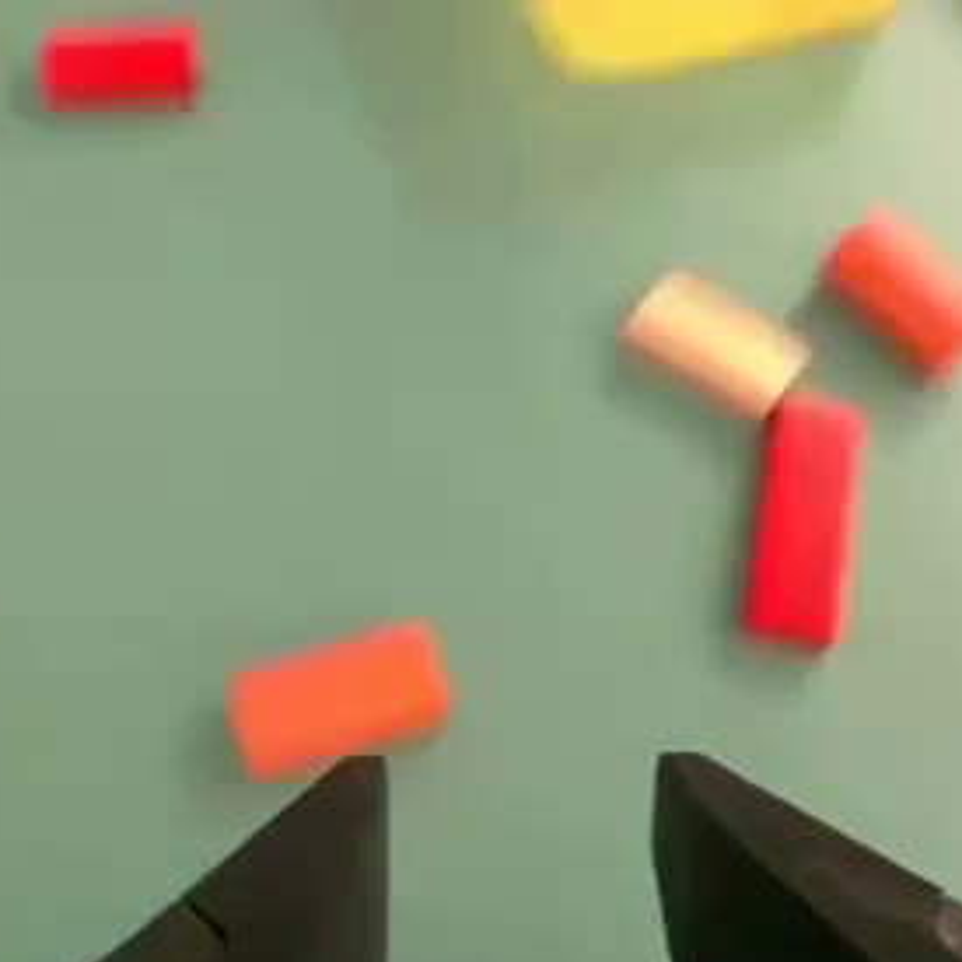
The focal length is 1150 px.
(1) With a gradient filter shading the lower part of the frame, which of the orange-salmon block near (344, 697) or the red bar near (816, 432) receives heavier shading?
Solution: the orange-salmon block
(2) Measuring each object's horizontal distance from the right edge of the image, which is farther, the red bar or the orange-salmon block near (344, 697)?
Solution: the orange-salmon block
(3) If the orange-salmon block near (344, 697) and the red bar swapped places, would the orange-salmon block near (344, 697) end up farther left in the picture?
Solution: no
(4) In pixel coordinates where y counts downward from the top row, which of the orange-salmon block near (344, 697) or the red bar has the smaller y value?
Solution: the red bar
